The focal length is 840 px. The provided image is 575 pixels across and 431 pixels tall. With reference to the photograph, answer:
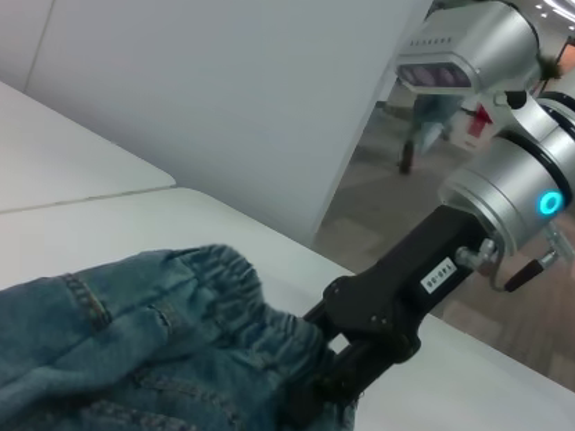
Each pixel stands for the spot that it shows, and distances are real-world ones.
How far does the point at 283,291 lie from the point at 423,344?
0.126 m

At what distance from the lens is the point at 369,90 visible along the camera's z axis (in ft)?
2.732

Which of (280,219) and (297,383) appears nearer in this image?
(297,383)

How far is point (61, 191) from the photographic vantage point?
69.6 cm

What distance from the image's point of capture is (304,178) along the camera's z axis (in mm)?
869

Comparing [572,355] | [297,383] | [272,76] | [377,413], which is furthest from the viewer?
[572,355]

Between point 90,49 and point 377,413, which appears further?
point 90,49

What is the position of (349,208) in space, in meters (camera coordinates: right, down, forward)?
(0.267, -0.030, 3.608)

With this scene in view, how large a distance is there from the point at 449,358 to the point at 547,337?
7.842ft

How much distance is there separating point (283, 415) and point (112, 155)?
0.512 m

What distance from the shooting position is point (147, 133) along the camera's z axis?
0.917 metres

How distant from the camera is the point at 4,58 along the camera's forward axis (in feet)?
3.152

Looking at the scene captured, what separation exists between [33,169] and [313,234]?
0.970 feet

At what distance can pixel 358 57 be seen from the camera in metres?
0.831

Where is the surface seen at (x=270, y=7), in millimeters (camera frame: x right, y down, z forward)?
(-17, -210, 852)

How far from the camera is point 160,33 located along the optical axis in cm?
89.5

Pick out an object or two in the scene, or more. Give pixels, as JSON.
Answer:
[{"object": "ruffled waist", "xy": [219, 306]}]

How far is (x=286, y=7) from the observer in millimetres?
846
